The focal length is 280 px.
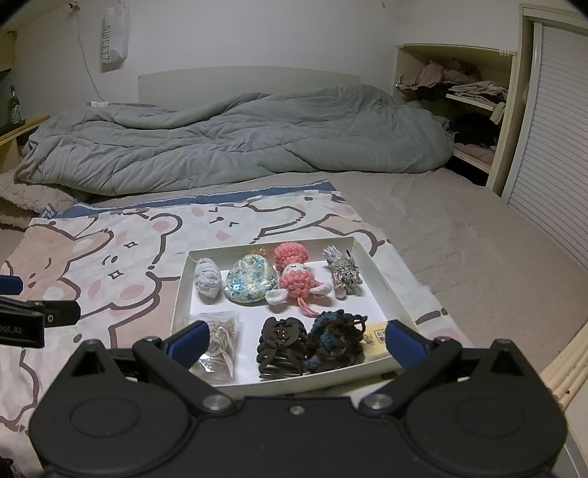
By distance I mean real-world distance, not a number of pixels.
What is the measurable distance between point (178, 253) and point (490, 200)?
103.0 centimetres

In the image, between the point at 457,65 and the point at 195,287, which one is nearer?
the point at 195,287

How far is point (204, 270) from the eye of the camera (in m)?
0.435

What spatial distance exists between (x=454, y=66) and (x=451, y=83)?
6.59 inches

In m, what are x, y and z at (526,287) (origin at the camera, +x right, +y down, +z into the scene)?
(0.557, 0.106, 0.476)

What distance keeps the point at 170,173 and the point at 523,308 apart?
1.049 metres

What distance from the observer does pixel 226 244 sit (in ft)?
1.874

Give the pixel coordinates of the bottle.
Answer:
(13, 105)

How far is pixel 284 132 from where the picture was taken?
3.142 ft

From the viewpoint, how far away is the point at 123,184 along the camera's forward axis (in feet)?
2.544

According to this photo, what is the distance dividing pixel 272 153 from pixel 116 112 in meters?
0.741

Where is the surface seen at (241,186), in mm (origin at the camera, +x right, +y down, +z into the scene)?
(-170, -169, 862)

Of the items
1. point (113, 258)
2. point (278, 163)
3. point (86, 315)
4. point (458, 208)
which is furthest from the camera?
point (278, 163)

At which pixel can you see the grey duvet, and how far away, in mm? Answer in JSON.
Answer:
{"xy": [235, 146], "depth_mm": 909}

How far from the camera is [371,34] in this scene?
3.906 feet

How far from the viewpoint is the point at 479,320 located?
0.409m

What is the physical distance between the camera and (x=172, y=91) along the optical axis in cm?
111.9

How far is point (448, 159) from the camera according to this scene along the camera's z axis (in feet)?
3.552
